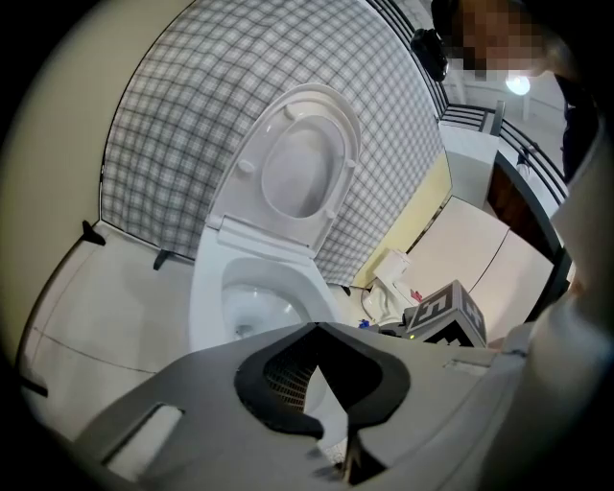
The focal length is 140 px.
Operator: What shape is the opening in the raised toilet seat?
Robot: Oval
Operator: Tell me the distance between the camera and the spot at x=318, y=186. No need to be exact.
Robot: Estimated at 49 centimetres.
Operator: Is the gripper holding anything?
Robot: No, the gripper does not appear to be holding anything.
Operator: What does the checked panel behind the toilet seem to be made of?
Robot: Fabric
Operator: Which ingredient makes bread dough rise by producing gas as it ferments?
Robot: Yeast
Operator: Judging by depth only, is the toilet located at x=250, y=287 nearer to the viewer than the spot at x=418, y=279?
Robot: yep
